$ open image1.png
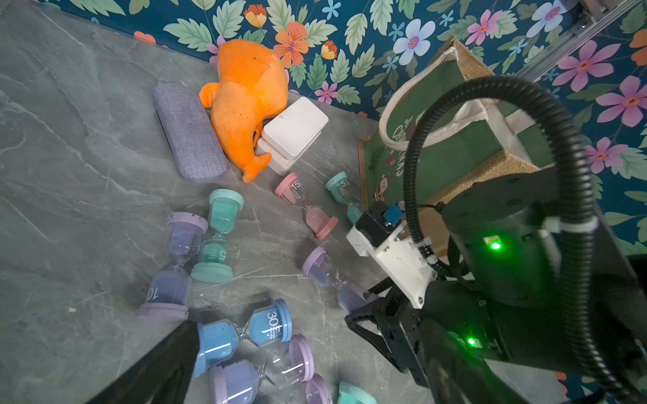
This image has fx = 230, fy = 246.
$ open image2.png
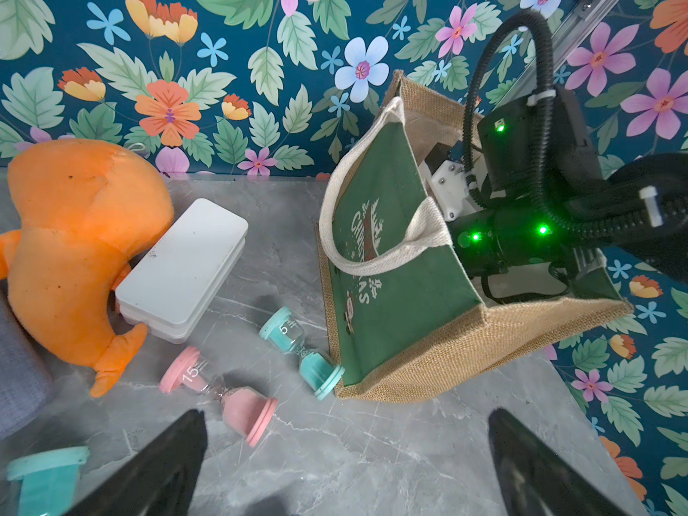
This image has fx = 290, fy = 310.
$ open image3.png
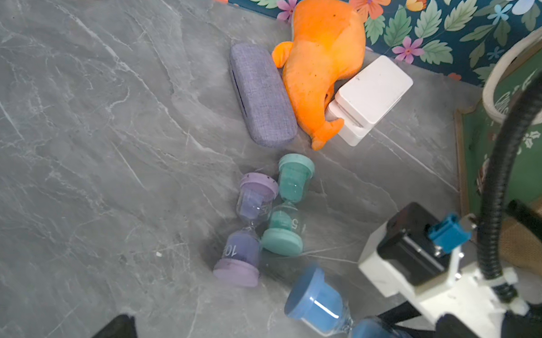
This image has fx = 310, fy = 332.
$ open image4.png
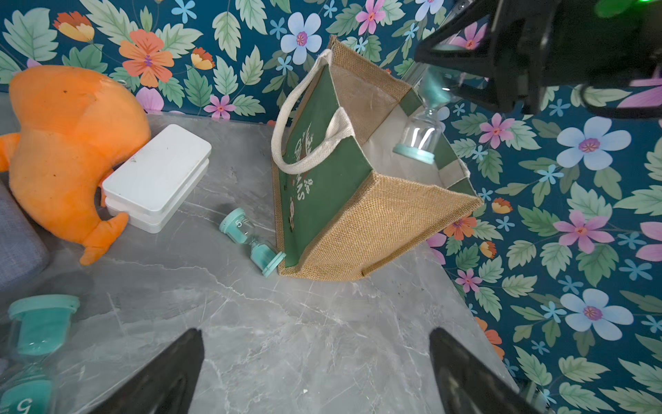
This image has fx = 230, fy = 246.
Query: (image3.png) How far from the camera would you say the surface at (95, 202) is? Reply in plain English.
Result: About 31.2 cm.
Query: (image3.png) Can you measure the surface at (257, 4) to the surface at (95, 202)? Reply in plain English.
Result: The distance is about 40.1 cm.
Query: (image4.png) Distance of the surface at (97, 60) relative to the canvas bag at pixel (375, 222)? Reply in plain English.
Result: Estimated: 45.4 cm.
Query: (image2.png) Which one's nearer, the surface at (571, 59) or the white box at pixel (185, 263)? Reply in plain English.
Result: The white box at pixel (185, 263) is closer.
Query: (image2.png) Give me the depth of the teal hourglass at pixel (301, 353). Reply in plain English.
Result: The teal hourglass at pixel (301, 353) sits about 33.5 cm away.
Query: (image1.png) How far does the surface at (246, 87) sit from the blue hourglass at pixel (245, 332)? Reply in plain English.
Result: Close to 31.0 cm.
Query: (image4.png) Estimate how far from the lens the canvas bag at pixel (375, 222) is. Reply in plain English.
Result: Around 28.2 cm.
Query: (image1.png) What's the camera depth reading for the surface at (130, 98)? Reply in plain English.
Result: Roughly 32.3 cm from the viewpoint.
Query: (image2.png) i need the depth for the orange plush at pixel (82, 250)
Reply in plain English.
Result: Somewhere near 25.7 cm.
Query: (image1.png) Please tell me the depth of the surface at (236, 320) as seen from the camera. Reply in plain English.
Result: Maybe 26.4 cm.
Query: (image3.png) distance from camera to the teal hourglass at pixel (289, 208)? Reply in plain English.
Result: It's roughly 33.2 cm from the lens.
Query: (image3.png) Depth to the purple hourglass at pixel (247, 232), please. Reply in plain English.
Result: Its depth is about 30.8 cm.
